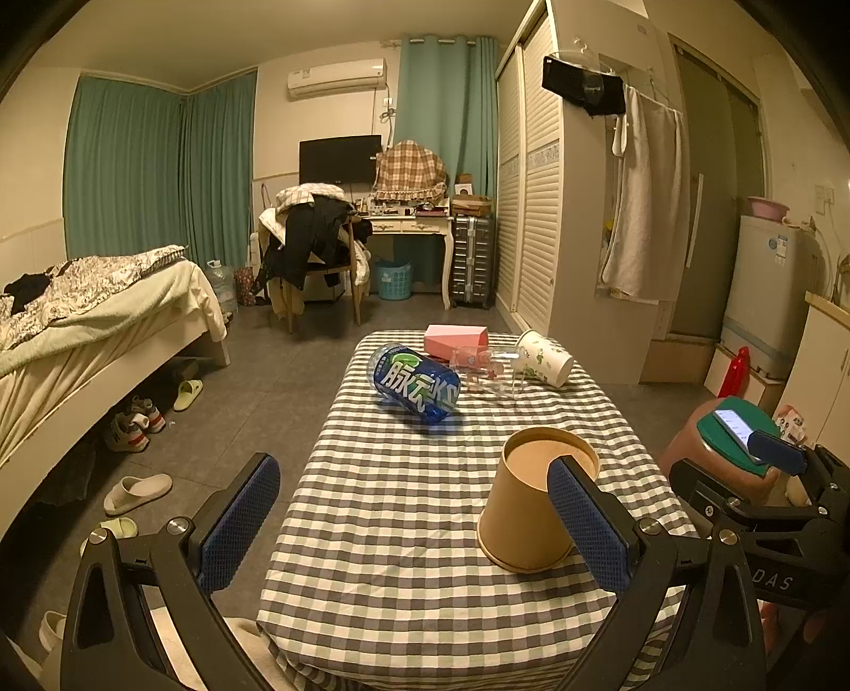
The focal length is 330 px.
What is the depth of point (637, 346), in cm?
136.8
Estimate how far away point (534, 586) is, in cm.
19.3
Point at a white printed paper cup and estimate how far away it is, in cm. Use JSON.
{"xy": [547, 364], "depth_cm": 45.0}
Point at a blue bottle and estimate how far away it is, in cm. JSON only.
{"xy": [415, 383], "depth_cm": 37.2}
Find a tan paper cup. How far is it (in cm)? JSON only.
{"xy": [524, 511], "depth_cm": 19.2}
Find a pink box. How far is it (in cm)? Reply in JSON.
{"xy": [455, 340], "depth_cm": 51.2}
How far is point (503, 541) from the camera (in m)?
0.210
